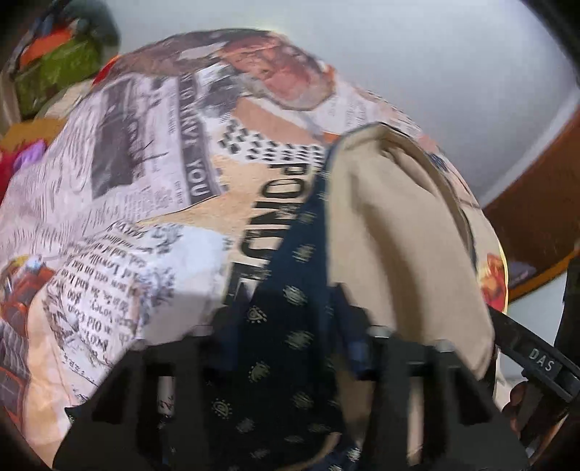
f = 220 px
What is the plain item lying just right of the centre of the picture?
It is a piece of beige cloth.
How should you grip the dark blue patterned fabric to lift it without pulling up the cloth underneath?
Pinch only its top layer
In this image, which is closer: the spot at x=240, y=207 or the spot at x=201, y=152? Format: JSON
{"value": "spot at x=240, y=207"}
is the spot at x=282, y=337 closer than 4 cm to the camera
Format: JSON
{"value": false}
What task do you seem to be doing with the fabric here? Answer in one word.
Folding
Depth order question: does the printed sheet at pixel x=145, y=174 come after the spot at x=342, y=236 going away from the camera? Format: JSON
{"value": true}
